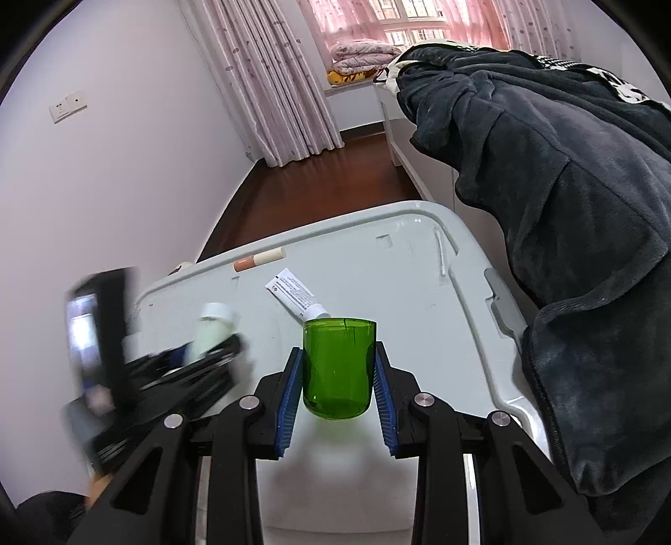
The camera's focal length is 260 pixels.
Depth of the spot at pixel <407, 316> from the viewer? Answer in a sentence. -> As far as I can tell, the spot at pixel <407, 316> is 24.9 cm from the camera.
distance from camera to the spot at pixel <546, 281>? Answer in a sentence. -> Seen from the camera, the spot at pixel <546, 281> lies at a depth of 18.8 cm.
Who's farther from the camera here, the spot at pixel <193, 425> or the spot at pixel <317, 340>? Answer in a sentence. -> Depth comparison of the spot at pixel <193, 425> and the spot at pixel <317, 340>: the farther is the spot at pixel <317, 340>.
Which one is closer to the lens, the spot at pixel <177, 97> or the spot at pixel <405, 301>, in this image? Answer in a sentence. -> Of the spot at pixel <177, 97> and the spot at pixel <405, 301>, the lower depth value goes to the spot at pixel <405, 301>.
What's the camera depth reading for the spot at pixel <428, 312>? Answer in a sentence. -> As far as I can tell, the spot at pixel <428, 312> is 24.3 cm from the camera.
